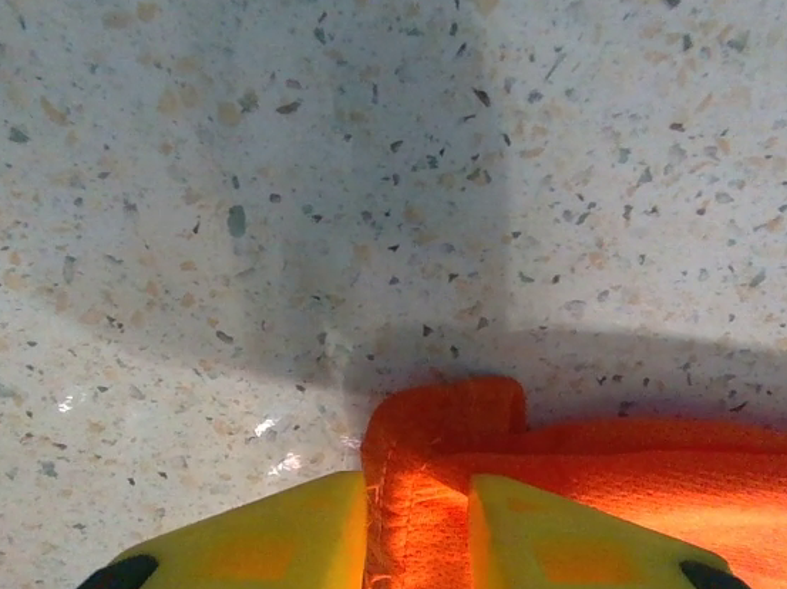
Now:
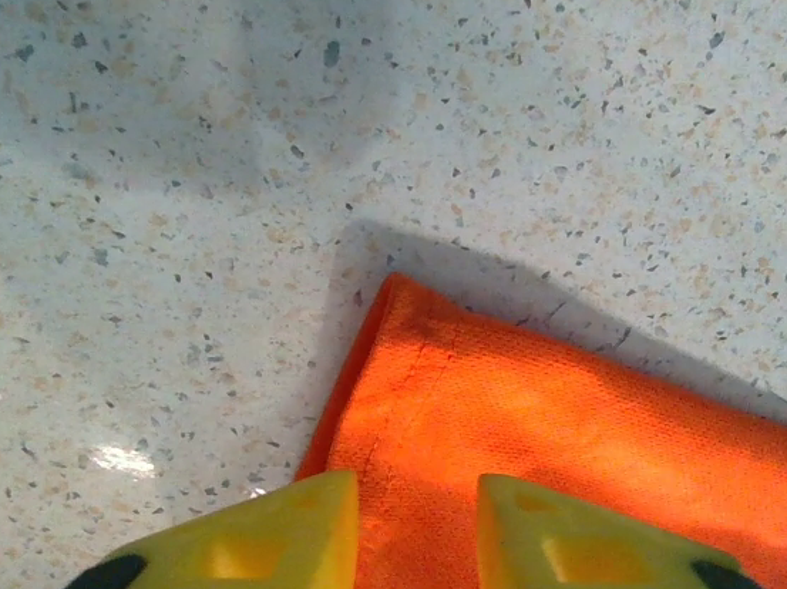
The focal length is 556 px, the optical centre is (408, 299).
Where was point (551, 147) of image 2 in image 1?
[555, 278]
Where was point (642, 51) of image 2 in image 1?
[677, 126]
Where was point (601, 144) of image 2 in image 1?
[631, 262]
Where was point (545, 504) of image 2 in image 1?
on the gripper
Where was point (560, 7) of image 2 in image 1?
[534, 96]
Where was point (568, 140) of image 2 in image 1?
[580, 265]
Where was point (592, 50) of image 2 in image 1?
[596, 141]
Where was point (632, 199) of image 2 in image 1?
[692, 325]
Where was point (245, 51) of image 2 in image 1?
[137, 238]
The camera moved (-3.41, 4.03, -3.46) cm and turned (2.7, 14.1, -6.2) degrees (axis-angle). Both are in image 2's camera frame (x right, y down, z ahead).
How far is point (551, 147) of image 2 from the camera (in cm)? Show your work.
Match in image 1: (555, 278)
Lens distortion: small
Corrected for the turn = (555, 278) rotated by (-2.7, -14.1, 6.2) degrees = (415, 313)
Parallax in y = 313 − 147 = 166 px
Pixels from centre = 313 − 299 = 14 px
Depth = (focal length × move down − pixels from centre × move ahead) / parallax = (556 × 4.03 − 14 × (-3.46)) / 166 = (2240.68 − (-48.44)) / 166 = 2289.12 / 166 = 13.8 cm
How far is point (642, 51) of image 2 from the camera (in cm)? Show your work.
Match in image 1: (677, 126)
Lens distortion: small
Corrected for the turn = (677, 126) rotated by (-2.7, -14.1, 6.2) degrees = (535, 188)
Parallax in y = 188 − 51 = 137 px
Pixels from centre = 188 − 299 = -111 px
Depth = (focal length × move down − pixels from centre × move ahead) / parallax = (556 × 4.03 − (-111) × (-3.46)) / 137 = (2240.68 − 384.06) / 137 = 1856.62 / 137 = 13.6 cm
